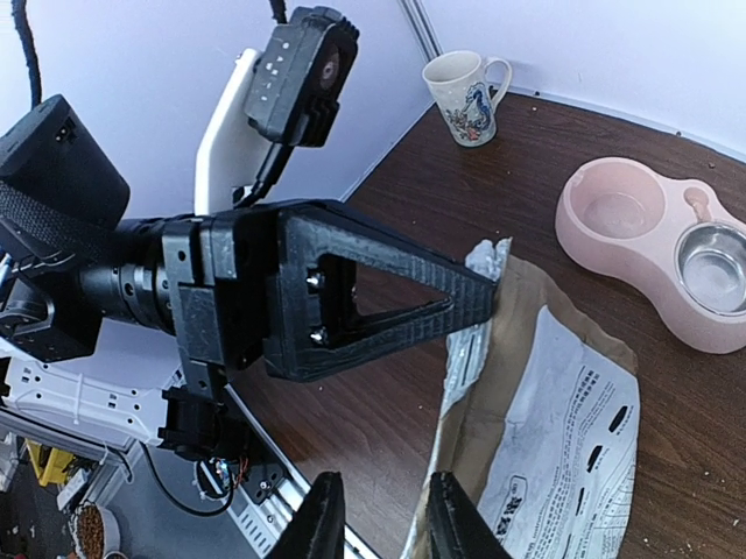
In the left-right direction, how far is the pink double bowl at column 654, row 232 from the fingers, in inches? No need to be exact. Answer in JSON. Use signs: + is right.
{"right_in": 12}
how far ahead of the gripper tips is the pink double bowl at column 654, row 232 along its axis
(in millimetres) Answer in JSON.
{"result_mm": 295}
